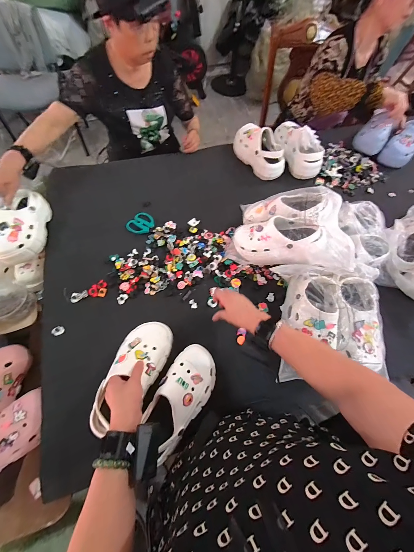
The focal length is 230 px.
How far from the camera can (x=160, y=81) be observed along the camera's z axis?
3.002ft

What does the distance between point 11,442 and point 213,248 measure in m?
0.684

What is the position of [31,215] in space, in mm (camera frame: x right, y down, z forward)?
(-524, -180, 676)

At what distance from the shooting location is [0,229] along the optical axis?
629mm

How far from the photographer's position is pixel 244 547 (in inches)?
7.39

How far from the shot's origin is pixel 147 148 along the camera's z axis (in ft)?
3.374

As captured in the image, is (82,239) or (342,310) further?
(82,239)

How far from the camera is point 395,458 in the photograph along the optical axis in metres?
0.206

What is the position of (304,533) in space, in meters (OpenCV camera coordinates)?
(0.078, 0.207, 0.182)

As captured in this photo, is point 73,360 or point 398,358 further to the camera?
point 398,358

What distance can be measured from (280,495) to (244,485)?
42mm

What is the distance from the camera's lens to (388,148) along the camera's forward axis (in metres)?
0.886

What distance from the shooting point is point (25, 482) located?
540 millimetres

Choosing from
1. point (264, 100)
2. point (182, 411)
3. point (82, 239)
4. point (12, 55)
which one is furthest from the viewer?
point (12, 55)

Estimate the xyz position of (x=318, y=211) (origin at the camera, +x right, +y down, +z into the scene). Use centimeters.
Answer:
(28.8, -16.8, 58.8)

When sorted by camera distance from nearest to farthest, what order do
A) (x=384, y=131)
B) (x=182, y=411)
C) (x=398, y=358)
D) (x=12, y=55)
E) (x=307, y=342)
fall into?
(x=307, y=342), (x=182, y=411), (x=384, y=131), (x=398, y=358), (x=12, y=55)

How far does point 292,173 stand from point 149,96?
65.8 centimetres

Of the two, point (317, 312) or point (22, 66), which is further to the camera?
point (22, 66)

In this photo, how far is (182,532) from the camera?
0.729 ft

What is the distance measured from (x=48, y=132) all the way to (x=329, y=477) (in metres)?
1.105

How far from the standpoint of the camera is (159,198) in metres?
0.840

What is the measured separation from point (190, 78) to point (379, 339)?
2.670 meters

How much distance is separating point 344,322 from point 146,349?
0.471m
